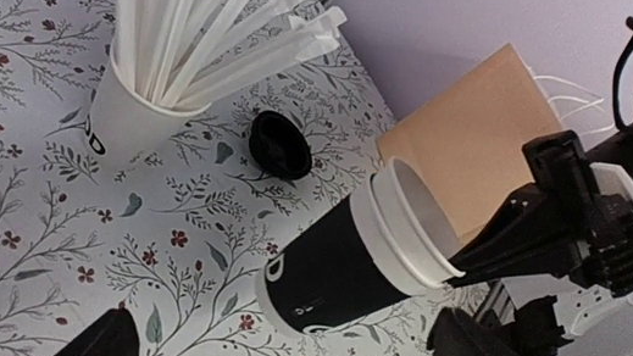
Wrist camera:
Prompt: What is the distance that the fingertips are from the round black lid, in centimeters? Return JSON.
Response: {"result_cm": 41.3}

